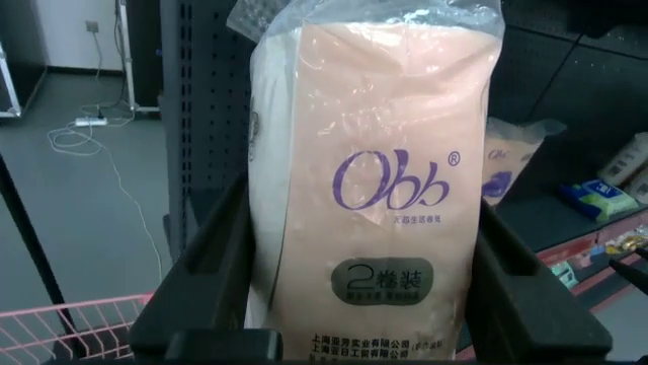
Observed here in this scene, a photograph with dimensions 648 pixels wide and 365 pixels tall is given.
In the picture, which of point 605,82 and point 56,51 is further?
point 56,51

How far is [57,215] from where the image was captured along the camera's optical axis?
5.177 ft

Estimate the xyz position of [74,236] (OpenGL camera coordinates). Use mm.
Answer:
(-1142, -231, -1510)

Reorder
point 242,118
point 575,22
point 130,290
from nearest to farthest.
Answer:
1. point 242,118
2. point 575,22
3. point 130,290

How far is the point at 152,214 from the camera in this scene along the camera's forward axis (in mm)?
1724

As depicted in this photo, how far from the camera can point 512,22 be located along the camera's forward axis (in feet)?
2.136

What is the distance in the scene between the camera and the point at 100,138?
208.1 centimetres

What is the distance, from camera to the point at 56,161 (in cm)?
184.0

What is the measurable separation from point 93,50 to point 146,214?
1.749 metres

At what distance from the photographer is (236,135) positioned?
1.766 ft

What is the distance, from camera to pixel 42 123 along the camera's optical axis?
2053 millimetres

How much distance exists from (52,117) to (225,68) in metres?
2.317

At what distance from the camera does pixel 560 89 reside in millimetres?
836

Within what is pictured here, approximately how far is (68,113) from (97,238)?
3.894 feet

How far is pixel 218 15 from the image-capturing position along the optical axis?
0.433 metres

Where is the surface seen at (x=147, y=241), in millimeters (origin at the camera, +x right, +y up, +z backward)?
(-843, -266, -1585)

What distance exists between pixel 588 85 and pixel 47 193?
7.456 ft

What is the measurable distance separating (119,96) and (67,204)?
3.873 ft

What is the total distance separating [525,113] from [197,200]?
802mm

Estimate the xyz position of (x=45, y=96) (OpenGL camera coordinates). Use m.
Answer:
(-1.916, 0.619, -2.265)

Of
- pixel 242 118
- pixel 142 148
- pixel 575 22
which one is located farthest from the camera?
pixel 142 148

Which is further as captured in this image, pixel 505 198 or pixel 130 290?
pixel 130 290

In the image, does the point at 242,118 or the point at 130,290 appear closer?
the point at 242,118
